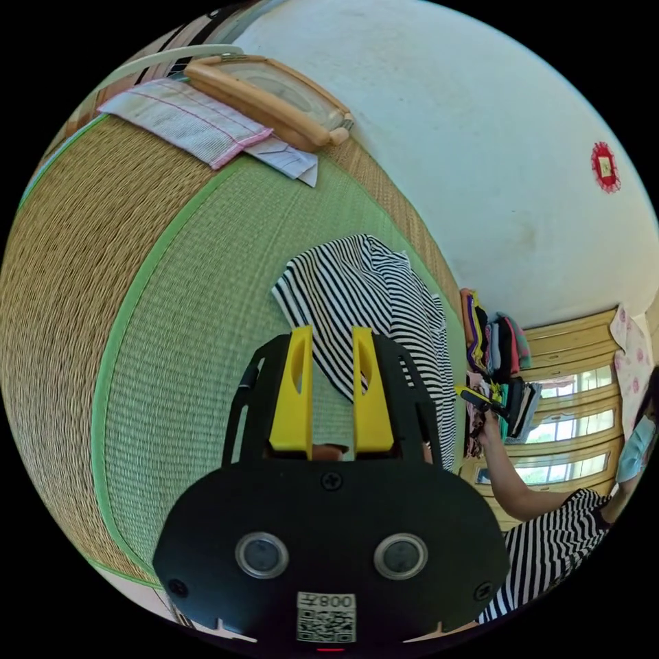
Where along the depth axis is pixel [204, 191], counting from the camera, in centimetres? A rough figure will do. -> 14 cm.
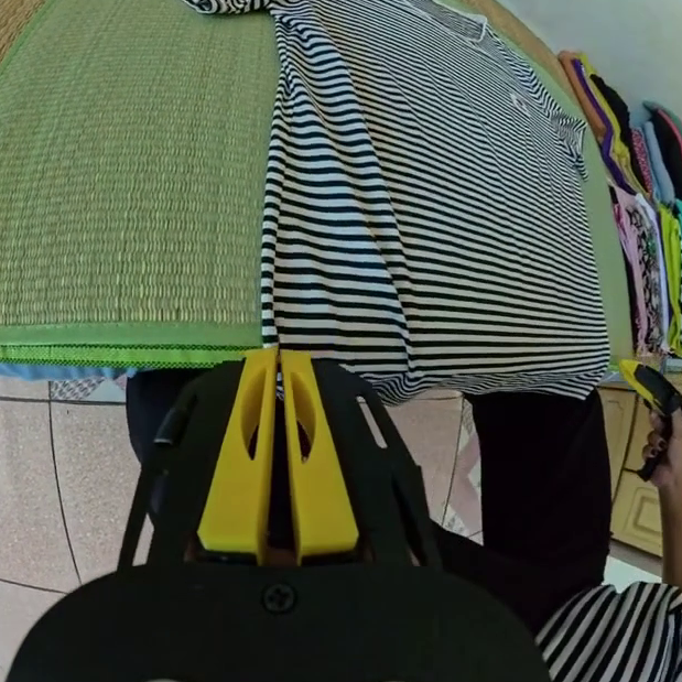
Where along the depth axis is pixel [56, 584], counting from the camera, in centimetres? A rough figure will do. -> 44 cm.
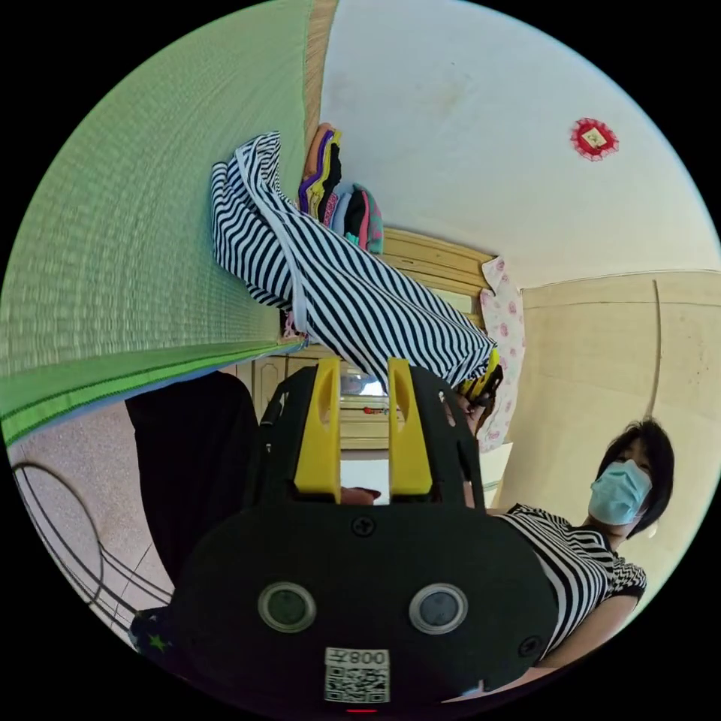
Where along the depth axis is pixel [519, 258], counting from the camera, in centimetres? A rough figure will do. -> 163 cm.
